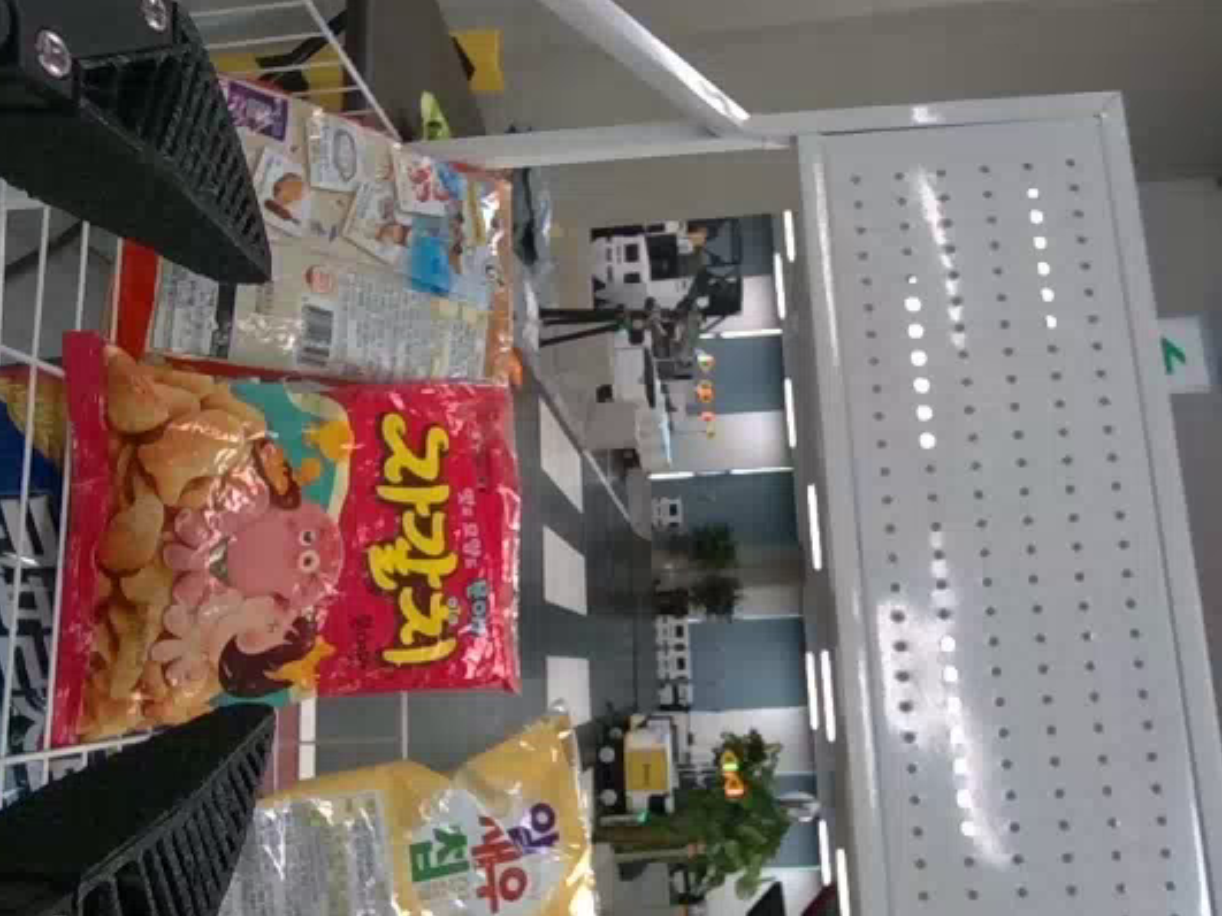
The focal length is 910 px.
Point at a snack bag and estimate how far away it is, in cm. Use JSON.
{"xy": [279, 542], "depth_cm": 41.3}
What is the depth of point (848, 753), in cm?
47.5
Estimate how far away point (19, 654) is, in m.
0.42
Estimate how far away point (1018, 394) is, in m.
0.50
